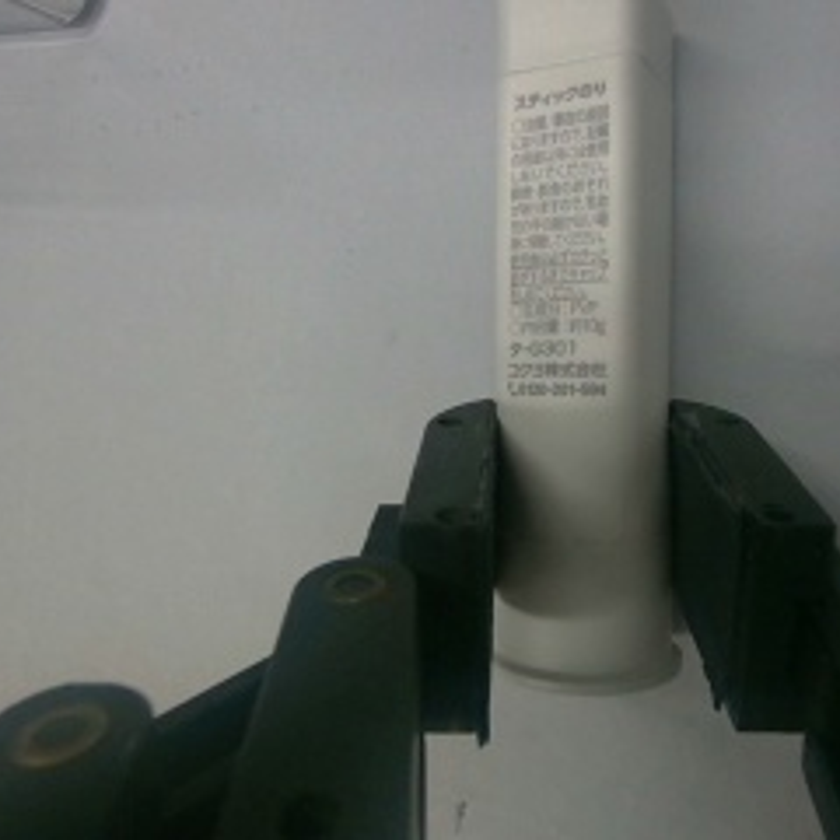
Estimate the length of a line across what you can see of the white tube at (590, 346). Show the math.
Actual span ≈ 1.8 cm
Edges: (498, 346), (666, 346)
Span in the image = 666 - 498 = 168 px
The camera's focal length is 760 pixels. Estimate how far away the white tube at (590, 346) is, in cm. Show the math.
Depth = focal length × actual span / span in the image = 760 × 1.8 / 168 = 8.1 cm
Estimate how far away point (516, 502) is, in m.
0.09
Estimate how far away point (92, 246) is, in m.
0.16
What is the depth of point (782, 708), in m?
0.07
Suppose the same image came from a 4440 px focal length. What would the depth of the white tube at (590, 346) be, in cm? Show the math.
Depth = focal length × actual span / span in the image = 4440 × 1.8 / 168 = 47.6 cm
